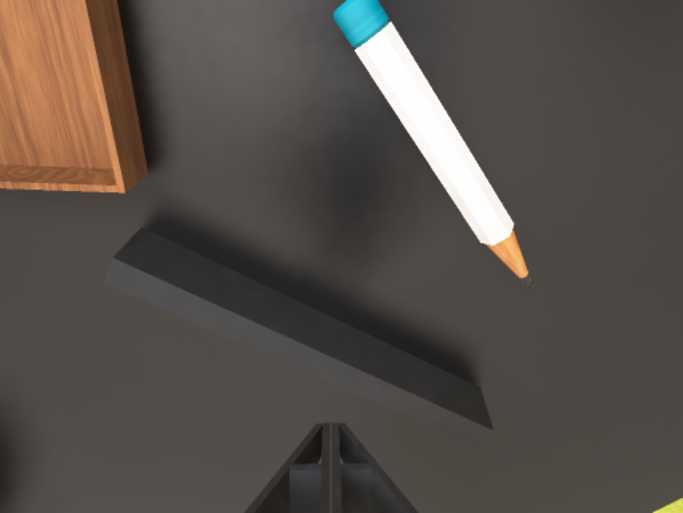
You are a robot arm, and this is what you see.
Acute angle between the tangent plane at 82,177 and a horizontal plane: 90 deg
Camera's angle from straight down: 29 deg
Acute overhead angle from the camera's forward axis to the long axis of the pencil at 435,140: 40 deg
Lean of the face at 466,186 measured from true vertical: 89 deg
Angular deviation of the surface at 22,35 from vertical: 90 deg
